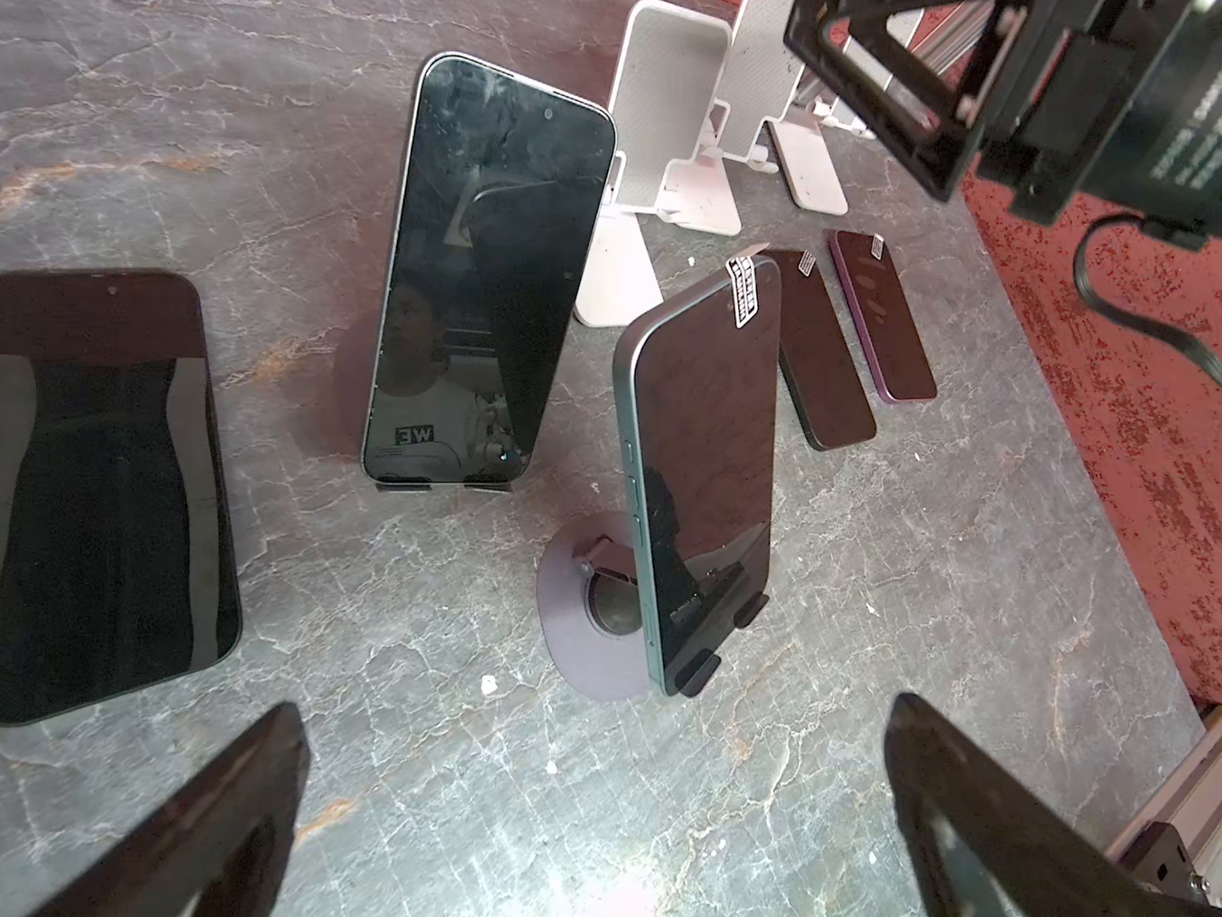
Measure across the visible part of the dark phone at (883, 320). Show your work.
Actual span ≈ 14.5 cm
Edge pixels: (854, 232), (910, 399)
Span in pixels = √((910 - 854)² + (399 - 232)²) = 176 px
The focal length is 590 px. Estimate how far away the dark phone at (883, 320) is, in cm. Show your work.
Distance = focal length × actual span / span in pixels = 590 × 14.5 / 176 = 48.6 cm
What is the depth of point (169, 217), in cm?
25.9
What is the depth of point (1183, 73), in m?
0.163
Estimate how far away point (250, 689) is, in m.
0.215
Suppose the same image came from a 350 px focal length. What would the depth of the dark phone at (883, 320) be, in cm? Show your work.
Distance = focal length × actual span / span in pixels = 350 × 14.5 / 176 = 28.8 cm
